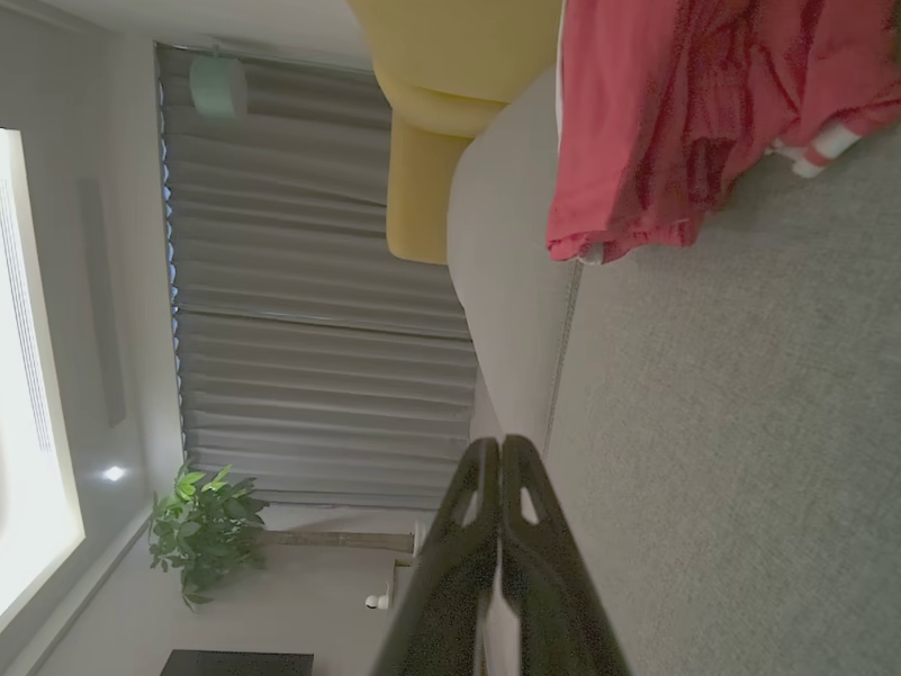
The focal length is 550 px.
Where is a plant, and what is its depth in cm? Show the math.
Position in the image: (206, 521)
Edges: (151, 565), (252, 494)
Size in the image = sqrt((252 - 151)^2 + (565 - 494)^2) = 123 px
True size ≈ 70.7 cm
Depth = focal length * true size / size in the image = 550 * 70.7 / 123 = 316.1 cm
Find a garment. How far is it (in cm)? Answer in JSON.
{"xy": [726, 54], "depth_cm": 16.0}
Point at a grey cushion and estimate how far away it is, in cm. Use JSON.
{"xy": [516, 288], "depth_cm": 70.8}
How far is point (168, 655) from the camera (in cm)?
286.8
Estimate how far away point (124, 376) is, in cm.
371.0
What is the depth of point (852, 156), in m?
0.151
